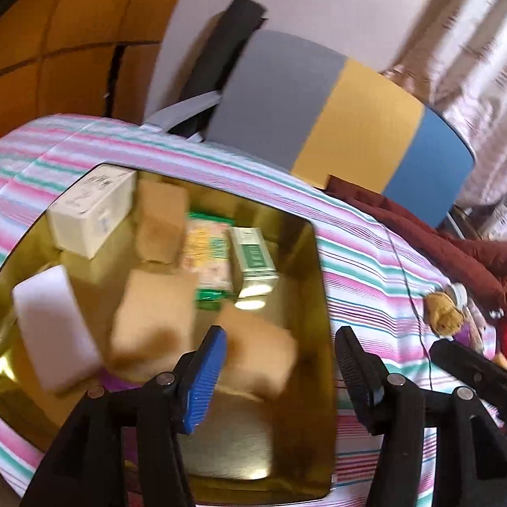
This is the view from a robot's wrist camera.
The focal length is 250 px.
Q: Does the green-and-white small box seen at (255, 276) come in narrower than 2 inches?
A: yes
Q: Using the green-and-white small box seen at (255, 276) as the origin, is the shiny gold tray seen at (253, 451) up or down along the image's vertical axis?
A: down
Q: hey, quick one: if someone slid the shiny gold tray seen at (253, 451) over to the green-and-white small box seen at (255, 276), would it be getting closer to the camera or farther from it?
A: farther
